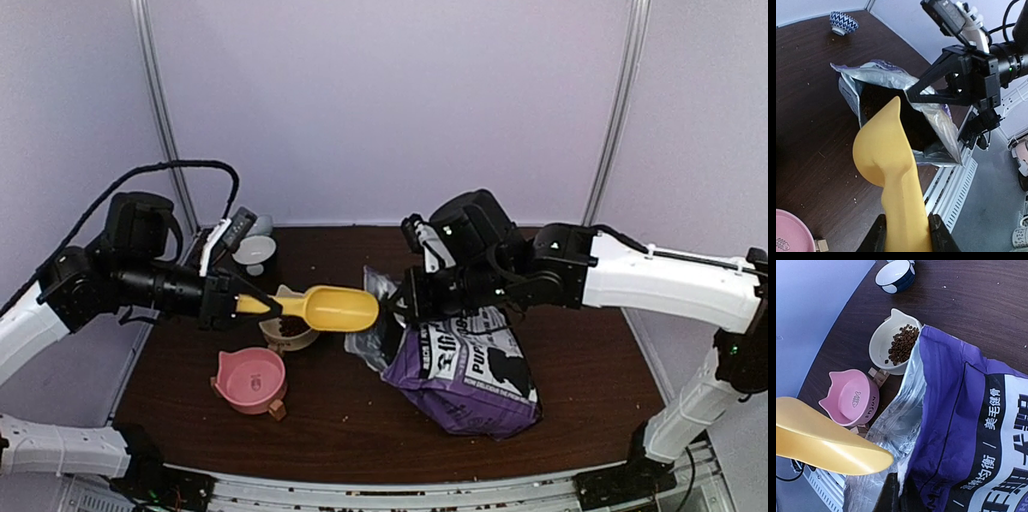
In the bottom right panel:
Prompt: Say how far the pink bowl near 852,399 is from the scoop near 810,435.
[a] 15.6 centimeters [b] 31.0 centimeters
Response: b

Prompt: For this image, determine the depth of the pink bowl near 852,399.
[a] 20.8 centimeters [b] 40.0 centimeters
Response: b

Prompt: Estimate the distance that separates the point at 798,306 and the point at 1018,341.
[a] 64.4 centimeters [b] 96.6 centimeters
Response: a

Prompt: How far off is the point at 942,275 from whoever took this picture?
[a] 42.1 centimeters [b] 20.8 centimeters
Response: a

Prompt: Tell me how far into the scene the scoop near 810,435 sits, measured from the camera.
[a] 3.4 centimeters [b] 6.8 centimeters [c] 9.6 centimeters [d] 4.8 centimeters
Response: c

